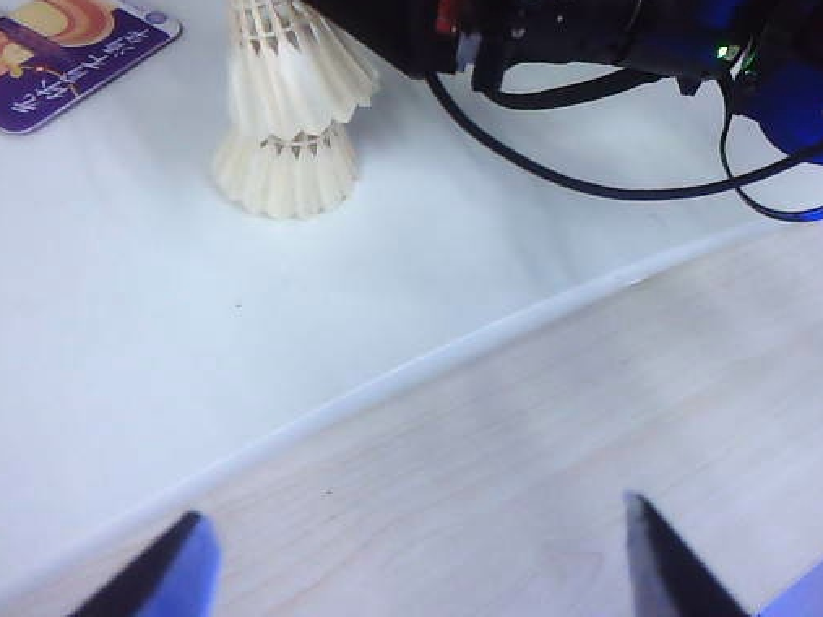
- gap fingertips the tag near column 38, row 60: 36.1 centimeters.
